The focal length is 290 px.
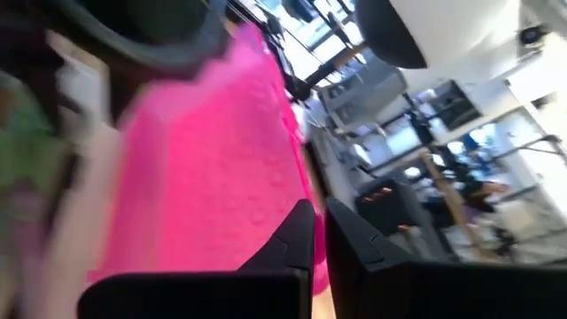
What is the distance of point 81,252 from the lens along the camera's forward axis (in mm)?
188

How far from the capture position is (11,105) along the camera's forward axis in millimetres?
202

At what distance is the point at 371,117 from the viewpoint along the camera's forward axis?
2520 mm

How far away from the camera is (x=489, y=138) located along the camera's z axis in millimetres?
3284

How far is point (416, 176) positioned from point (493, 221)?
849 millimetres

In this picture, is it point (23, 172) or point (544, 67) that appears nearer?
point (23, 172)

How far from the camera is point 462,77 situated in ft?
11.664

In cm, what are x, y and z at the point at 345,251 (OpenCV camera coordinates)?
(1.3, 2.2, 6.9)

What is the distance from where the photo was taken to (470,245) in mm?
2554

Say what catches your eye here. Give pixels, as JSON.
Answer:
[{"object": "lid", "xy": [204, 177]}]

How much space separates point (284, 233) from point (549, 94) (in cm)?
426.7

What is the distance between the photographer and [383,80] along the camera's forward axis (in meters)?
2.412

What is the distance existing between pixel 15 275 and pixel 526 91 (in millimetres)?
4343

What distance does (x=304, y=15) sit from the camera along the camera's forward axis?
3.377 m

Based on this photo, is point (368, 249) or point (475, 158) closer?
point (368, 249)

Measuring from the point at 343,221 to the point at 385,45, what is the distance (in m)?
0.382

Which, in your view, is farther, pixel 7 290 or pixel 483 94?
pixel 483 94

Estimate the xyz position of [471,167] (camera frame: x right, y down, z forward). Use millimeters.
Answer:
(1993, 74, 3108)
